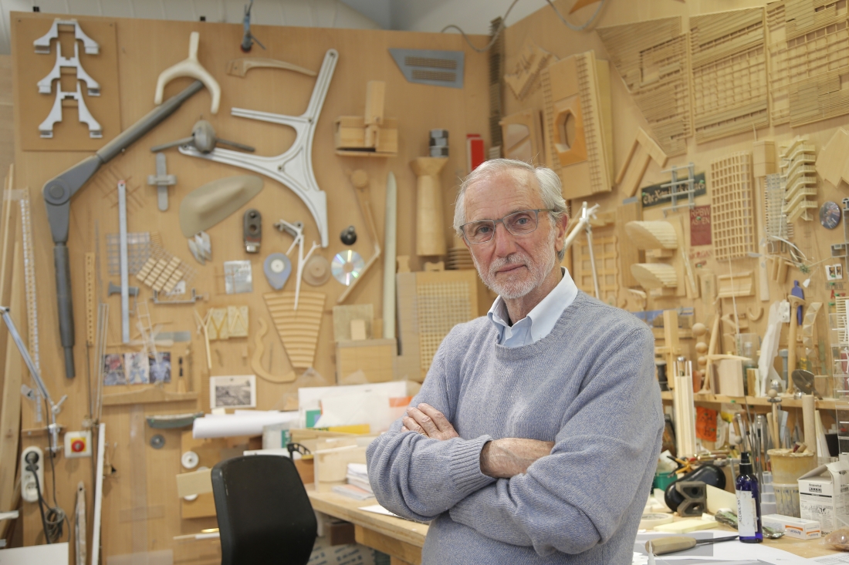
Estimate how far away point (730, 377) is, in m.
3.127
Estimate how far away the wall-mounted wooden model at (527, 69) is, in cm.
452.0
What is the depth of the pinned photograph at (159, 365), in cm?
438.7
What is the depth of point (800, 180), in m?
2.949
